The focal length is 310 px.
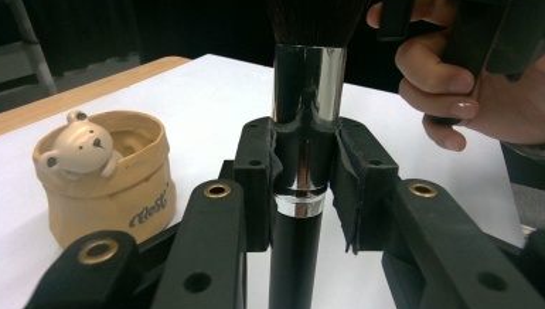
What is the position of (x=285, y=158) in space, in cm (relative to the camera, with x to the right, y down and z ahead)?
(0.4, 0.1, 9.6)

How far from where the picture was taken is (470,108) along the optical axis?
0.598ft

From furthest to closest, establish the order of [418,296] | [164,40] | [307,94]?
[164,40] → [307,94] → [418,296]

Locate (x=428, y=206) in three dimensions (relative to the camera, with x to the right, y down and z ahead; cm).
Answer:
(3.4, 1.1, 6.6)

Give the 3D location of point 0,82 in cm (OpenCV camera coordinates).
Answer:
(-133.3, -35.1, 153.5)

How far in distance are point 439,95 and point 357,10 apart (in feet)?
0.46

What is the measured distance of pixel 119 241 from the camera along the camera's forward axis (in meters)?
0.06

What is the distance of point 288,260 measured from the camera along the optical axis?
105 mm

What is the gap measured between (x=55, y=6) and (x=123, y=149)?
82.70 inches

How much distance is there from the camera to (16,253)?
0.22m

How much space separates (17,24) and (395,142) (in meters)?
1.69

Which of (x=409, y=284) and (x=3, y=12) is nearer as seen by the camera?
(x=409, y=284)

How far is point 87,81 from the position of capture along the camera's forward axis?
194.1 cm

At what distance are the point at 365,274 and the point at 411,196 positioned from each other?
0.17m

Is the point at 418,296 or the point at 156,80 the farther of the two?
the point at 156,80

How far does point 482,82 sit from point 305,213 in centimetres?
18.5

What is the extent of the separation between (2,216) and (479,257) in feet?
1.03

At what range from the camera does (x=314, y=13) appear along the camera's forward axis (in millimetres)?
81

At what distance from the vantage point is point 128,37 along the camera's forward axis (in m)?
2.25

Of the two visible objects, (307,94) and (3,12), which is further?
(3,12)

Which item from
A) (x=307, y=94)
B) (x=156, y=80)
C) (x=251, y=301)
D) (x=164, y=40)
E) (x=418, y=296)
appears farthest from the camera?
(x=164, y=40)

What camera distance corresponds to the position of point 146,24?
4.191ft

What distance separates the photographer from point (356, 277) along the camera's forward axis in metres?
0.21
